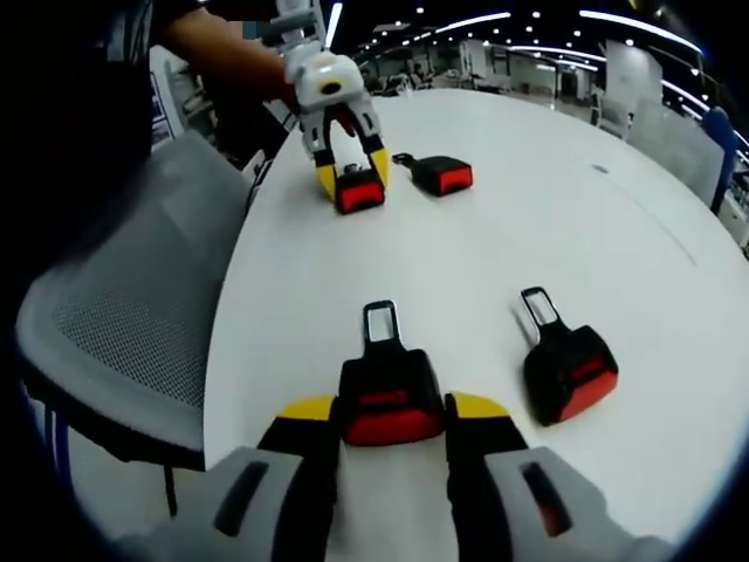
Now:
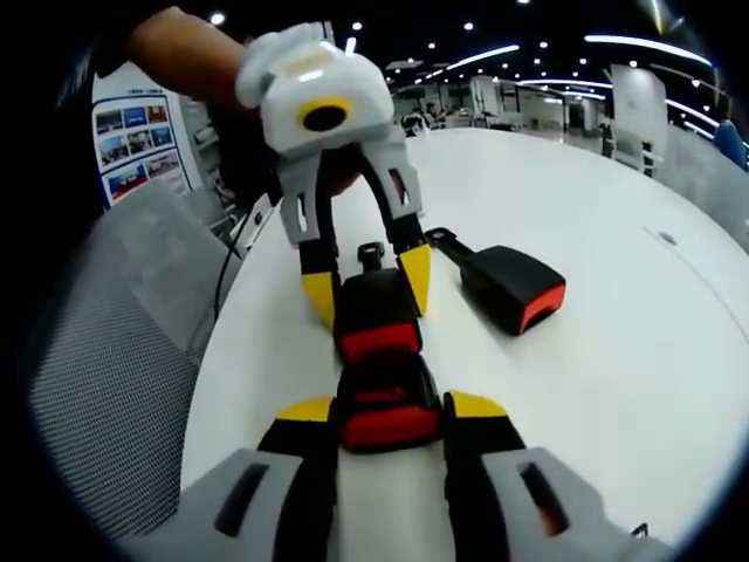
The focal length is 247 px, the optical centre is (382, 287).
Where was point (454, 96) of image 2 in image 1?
[443, 58]
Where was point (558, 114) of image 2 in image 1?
[550, 80]
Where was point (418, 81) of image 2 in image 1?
[405, 42]
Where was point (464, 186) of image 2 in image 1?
[428, 131]
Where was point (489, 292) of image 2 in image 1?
[424, 175]
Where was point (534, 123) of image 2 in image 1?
[524, 87]
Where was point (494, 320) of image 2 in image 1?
[429, 192]
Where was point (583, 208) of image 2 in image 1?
[523, 145]
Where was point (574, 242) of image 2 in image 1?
[501, 161]
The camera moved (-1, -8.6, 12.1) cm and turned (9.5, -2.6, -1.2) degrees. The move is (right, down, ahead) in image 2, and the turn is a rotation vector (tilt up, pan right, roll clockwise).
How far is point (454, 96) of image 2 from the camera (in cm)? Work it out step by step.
Match in image 1: (443, 58)
Lens distortion: too large to triangulate
Estimated depth ≈ 434.2 cm
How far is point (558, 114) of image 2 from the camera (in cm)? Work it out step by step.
Match in image 1: (550, 80)
Lens distortion: too large to triangulate
Estimated depth ≈ 334.0 cm
